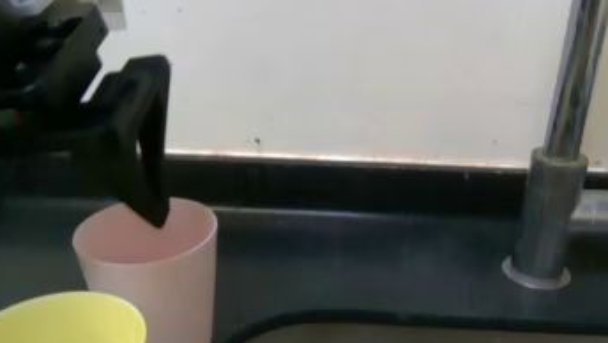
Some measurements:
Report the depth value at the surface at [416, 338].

Around 0.378 metres.

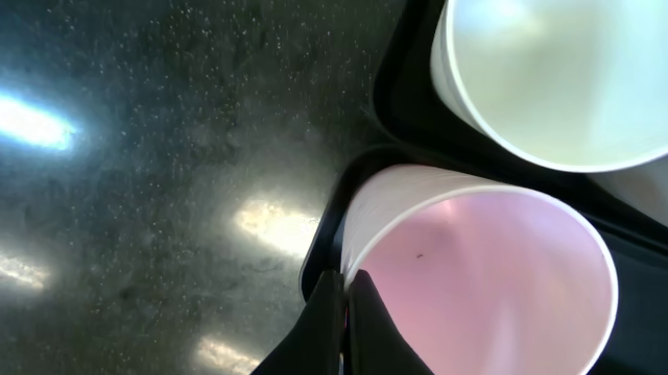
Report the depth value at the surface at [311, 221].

Around 0.190 metres.

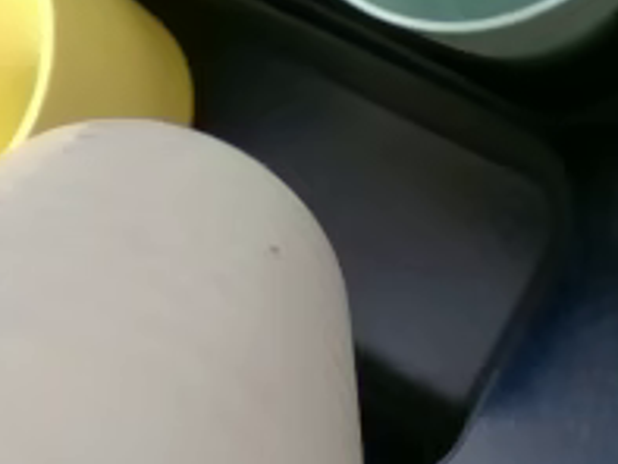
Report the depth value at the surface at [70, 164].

Around 0.132 metres.

